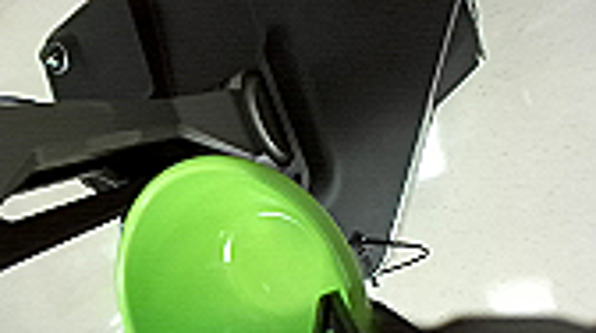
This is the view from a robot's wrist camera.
Depth order question: does the point at column 282, row 246 come after the point at column 541, row 249 going away from the camera? Reply YES or NO.
Answer:
NO
Looking at this photo, would you say the point at column 590, row 44 is nearer to the camera than the point at column 352, row 309? Reply YES or NO.
Answer:
NO
Does the point at column 377, row 143 lie farther from the camera than the point at column 576, row 281? Reply YES or NO.
Answer:
NO
What is the distance between the camera and the point at column 321, row 221? Answer in a sentence.
Answer:
The camera is 0.138m from the point at column 321, row 221.
